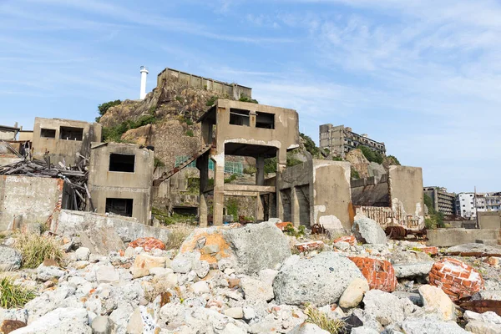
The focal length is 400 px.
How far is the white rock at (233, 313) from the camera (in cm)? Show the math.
Endpoints: (224, 313), (243, 313)
True span ≈ 27.3 cm
Apparent span = 243 − 224 = 19 px
Depth = focal length × true span ÷ apparent span = 400 × 27.3 ÷ 19 = 574.7 cm
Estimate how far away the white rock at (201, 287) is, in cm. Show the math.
Endpoints: (190, 288), (209, 288)
True span ≈ 32.1 cm
Apparent span = 209 − 190 = 19 px
Depth = focal length × true span ÷ apparent span = 400 × 32.1 ÷ 19 = 675.8 cm
